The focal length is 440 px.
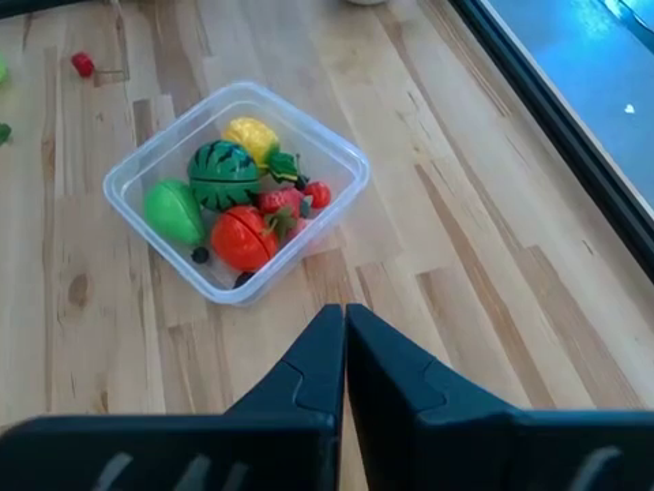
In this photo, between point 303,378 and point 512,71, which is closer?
point 303,378

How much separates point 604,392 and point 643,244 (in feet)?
0.44

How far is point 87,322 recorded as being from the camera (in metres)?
0.37

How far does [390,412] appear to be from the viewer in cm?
6.9

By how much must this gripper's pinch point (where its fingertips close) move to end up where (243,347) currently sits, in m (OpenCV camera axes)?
(-0.073, 0.063, 0.248)

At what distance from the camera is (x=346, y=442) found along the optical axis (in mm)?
328

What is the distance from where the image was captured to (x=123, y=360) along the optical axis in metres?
0.35

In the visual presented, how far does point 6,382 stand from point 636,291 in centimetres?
52.2

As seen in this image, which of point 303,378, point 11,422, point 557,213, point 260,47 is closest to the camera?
point 303,378

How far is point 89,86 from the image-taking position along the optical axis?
19.47 inches

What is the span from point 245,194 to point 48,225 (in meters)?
0.20

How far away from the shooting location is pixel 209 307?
37.3 cm

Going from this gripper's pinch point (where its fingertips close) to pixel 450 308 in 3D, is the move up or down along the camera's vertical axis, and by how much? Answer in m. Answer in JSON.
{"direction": "down", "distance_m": 0.033}

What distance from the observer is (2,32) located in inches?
21.38

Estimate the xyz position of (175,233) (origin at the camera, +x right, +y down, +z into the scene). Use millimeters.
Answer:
(-127, -10, 368)

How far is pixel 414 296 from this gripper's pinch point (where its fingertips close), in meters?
0.28

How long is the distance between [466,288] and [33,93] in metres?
0.51

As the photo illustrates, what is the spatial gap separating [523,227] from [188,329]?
1.004 ft

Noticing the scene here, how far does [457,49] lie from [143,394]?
1.578ft

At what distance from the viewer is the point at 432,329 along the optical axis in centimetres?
36.6

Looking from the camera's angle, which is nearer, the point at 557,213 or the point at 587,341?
the point at 587,341

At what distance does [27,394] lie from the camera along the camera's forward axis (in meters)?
0.34

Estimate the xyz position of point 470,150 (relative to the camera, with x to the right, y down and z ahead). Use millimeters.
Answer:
(141, -93, 449)

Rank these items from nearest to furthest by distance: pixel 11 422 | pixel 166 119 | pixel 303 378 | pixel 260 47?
pixel 303 378 < pixel 11 422 < pixel 166 119 < pixel 260 47

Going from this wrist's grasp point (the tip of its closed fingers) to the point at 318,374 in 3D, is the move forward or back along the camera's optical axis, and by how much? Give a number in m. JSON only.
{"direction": "back", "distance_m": 0.039}

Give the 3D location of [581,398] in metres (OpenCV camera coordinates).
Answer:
(0.190, 0.115, 0.341)

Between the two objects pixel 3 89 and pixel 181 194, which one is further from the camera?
pixel 3 89
